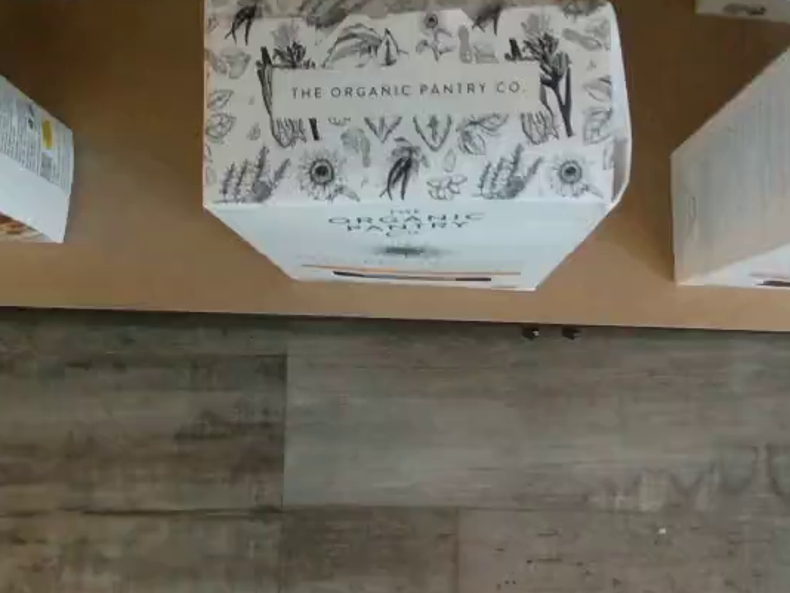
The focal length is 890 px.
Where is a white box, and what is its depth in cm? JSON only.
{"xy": [420, 139], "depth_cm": 25.4}
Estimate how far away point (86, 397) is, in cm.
50.8
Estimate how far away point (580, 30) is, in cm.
25.1
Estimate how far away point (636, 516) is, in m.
0.48
